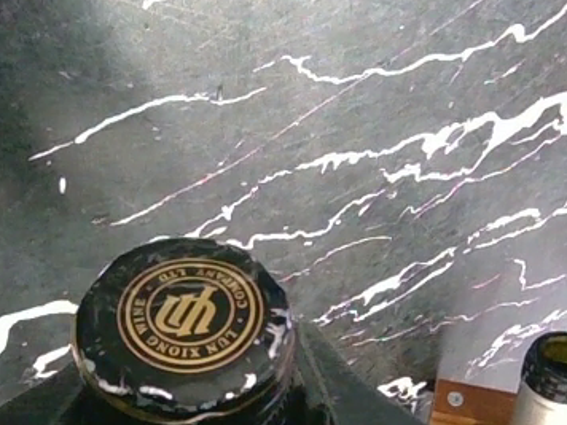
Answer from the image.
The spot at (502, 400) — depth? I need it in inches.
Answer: about 13.2 inches
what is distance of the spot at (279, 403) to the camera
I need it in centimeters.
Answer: about 9.5 centimeters
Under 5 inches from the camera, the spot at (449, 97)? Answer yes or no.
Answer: no
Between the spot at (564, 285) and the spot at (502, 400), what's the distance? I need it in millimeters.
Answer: about 64 millimeters
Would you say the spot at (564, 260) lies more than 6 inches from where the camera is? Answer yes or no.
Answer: yes
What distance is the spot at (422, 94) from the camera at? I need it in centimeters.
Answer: about 19.0 centimeters
